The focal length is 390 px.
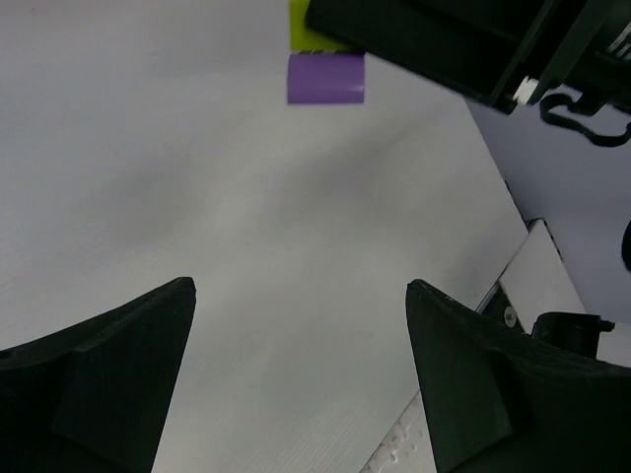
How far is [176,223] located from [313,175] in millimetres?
149

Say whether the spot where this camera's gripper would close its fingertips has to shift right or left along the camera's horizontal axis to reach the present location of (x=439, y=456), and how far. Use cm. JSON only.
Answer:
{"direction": "right", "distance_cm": 4.2}

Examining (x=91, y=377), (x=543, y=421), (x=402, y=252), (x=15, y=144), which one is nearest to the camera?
(x=543, y=421)

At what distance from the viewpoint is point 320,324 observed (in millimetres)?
374

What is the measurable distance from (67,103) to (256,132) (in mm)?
155

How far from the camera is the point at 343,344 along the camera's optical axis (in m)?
0.385

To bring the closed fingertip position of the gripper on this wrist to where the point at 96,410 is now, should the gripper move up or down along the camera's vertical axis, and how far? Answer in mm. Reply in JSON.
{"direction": "down", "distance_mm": 20}

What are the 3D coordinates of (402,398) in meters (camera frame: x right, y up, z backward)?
(0.099, -0.171, -0.418)

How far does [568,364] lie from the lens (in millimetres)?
70

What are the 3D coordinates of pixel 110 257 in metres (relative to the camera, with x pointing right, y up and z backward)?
(-0.147, -0.011, -0.281)

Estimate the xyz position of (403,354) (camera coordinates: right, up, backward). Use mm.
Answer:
(103, -125, -429)

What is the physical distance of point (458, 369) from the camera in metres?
0.094

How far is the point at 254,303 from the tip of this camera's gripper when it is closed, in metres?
0.198

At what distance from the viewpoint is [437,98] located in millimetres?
542

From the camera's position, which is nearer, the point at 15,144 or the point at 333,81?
the point at 333,81

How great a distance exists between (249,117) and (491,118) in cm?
44.9

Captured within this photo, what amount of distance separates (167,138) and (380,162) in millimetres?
244

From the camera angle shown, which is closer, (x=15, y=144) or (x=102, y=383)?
(x=102, y=383)

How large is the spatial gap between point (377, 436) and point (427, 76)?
0.357m

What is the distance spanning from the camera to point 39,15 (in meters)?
0.280

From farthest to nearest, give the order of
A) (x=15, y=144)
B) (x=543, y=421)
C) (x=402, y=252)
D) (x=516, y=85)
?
(x=402, y=252) → (x=15, y=144) → (x=516, y=85) → (x=543, y=421)

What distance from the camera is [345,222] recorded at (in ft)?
1.353

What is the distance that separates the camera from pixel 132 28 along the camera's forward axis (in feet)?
1.037

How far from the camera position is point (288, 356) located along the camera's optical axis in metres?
0.349

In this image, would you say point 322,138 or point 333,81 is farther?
point 322,138

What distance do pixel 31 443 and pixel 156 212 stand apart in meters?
0.255

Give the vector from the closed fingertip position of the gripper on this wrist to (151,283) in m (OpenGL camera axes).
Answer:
(-0.117, -0.015, -0.145)
